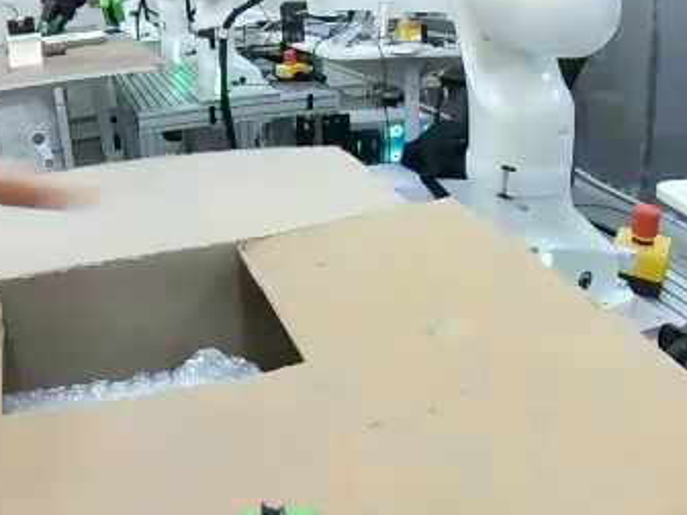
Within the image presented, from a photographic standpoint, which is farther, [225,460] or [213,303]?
[213,303]

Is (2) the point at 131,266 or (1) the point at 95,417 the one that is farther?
(2) the point at 131,266

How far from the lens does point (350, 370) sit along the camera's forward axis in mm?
243

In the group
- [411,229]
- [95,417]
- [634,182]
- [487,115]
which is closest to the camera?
[95,417]

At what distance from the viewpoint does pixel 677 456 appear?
0.201 m

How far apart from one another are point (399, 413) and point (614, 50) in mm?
3675

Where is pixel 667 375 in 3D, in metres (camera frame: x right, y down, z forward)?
(0.115, 0.038, 0.241)

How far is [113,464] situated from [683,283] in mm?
866

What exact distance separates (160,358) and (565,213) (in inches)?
20.32

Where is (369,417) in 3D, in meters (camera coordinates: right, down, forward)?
(0.008, 0.048, 0.218)

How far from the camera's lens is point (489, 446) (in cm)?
20.7

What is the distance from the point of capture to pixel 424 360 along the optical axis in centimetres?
25.0

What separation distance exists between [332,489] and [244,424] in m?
0.039

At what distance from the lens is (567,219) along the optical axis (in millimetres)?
758

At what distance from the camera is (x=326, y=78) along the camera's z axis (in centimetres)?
228.3

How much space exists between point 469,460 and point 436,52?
2.173 m

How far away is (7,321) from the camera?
32.8cm

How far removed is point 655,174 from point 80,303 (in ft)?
11.321

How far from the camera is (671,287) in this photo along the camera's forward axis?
88.6 centimetres

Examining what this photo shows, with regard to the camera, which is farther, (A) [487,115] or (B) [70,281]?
(A) [487,115]

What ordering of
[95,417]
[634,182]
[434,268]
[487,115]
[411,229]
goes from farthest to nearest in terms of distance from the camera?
[634,182] → [487,115] → [411,229] → [434,268] → [95,417]

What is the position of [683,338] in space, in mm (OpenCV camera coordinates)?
(344, 72, 691)

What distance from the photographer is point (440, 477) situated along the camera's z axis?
194 millimetres
